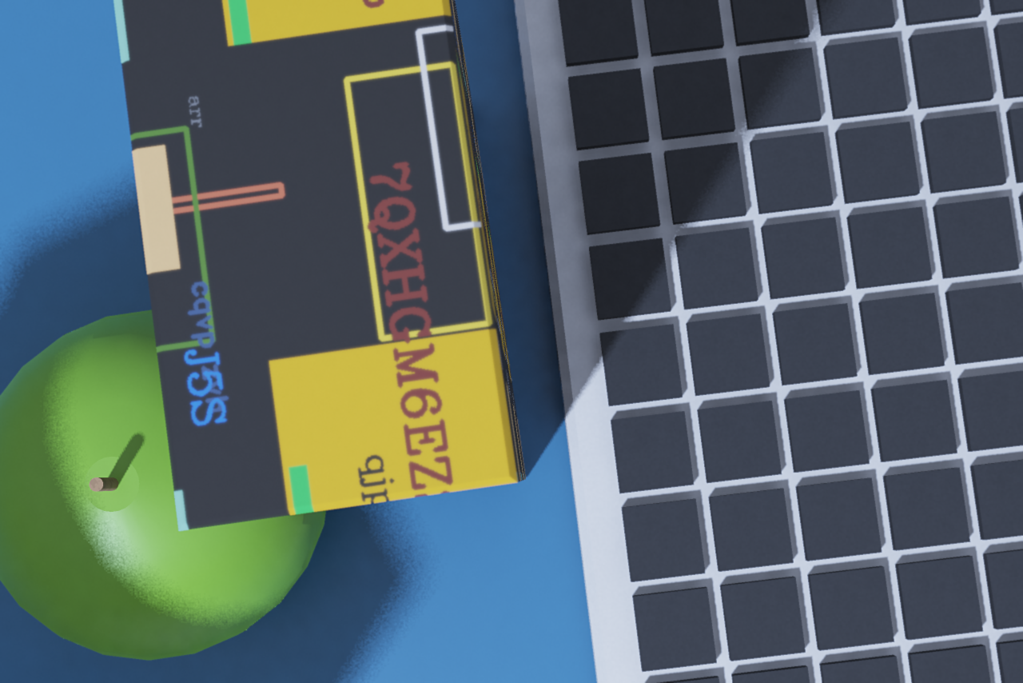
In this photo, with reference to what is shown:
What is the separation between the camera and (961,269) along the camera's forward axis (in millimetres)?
334

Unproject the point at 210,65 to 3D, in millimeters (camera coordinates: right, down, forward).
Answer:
(-35, -32, 178)

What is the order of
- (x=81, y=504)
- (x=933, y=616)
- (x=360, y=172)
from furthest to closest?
(x=933, y=616), (x=81, y=504), (x=360, y=172)

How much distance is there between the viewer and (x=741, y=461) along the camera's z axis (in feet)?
1.085

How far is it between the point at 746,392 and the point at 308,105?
0.179 metres

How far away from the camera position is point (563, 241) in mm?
339

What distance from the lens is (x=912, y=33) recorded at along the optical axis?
341 mm

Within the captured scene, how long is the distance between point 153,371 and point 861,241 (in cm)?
15.3

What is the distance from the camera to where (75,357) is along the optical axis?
0.296 meters

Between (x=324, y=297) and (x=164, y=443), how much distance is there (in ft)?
0.398

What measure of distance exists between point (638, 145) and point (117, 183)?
0.394 ft

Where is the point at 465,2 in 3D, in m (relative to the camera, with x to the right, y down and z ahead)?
(-0.011, -0.079, 0.358)

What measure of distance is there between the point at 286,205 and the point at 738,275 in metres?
0.175

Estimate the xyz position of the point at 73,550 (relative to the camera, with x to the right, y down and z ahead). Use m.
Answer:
(-0.081, 0.039, 0.285)

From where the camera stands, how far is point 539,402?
0.349 m

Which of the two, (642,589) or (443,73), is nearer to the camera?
(443,73)

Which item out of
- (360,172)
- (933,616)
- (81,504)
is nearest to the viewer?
(360,172)

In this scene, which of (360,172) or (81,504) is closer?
(360,172)

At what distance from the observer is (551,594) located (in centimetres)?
34.6

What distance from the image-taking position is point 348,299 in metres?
0.175

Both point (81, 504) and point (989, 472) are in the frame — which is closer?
point (81, 504)

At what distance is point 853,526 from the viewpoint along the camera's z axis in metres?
0.329

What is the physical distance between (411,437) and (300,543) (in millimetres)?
138
